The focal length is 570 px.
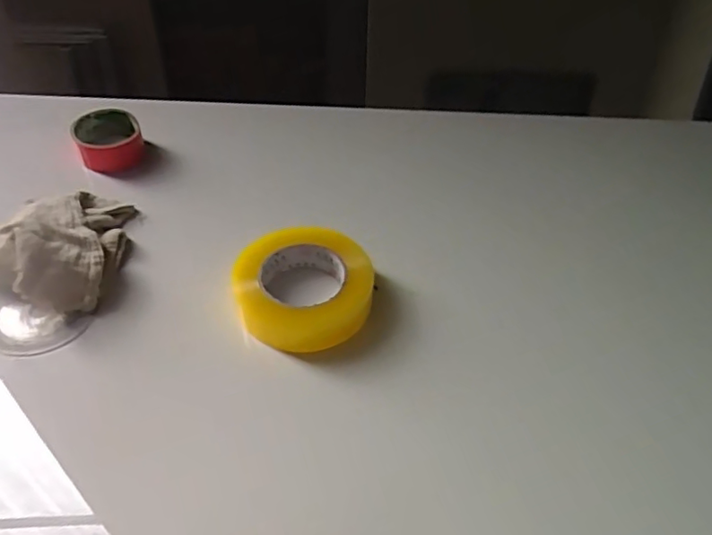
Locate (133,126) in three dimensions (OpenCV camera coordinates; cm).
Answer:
(-27.3, -17.3, 69.8)

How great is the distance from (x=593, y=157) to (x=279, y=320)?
0.637 meters

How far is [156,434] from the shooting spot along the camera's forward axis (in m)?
2.507

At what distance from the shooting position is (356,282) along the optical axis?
50.5 cm

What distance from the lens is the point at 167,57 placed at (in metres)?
1.224

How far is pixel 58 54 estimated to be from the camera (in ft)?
3.557

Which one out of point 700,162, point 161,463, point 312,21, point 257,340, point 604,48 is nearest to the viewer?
point 257,340

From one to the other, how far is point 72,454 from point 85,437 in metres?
0.136

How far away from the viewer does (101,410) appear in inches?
97.24

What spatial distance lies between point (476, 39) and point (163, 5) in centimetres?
62.8

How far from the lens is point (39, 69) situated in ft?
3.638

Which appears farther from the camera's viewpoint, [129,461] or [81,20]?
[129,461]

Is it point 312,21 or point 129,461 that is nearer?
point 312,21

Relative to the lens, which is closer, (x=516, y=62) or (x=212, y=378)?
(x=516, y=62)

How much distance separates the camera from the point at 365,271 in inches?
19.92

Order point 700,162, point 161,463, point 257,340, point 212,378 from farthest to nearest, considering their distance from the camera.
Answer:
point 161,463, point 212,378, point 700,162, point 257,340

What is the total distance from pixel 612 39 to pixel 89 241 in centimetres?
98.3

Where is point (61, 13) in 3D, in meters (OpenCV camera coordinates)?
(-0.550, -0.475, 1.065)

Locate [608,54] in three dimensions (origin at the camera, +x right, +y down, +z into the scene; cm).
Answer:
(47.6, -40.1, 107.5)

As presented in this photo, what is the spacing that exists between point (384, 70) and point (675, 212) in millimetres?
599

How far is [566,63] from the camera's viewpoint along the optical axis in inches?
43.33

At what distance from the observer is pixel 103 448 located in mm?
2578

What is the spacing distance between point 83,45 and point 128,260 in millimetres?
707
